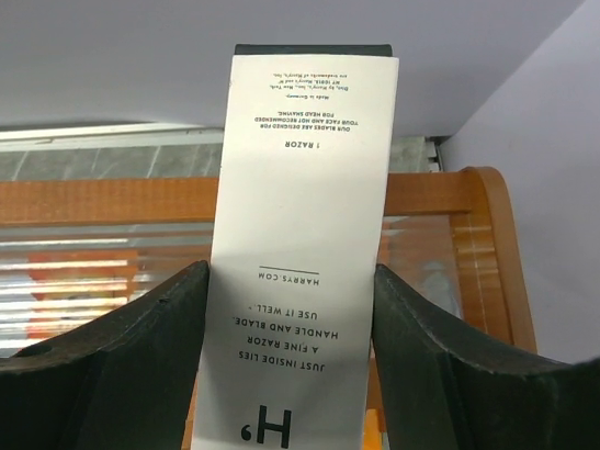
> Is the closest approach of the TCP's axis to the long white box near <305, 211> within 1 centimeter? Reply YES or NO.
NO.
> I want to know how far the long white box near <305, 211> is from the camera. Round it.
The long white box near <305, 211> sits about 14 centimeters away.
